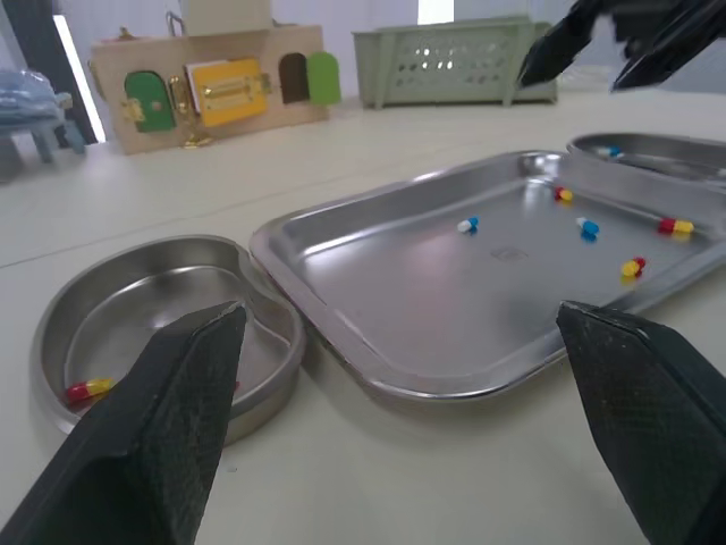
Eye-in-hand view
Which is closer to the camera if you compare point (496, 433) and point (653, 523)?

point (653, 523)

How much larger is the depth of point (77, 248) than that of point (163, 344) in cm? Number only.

26.9

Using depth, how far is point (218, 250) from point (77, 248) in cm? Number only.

14.2

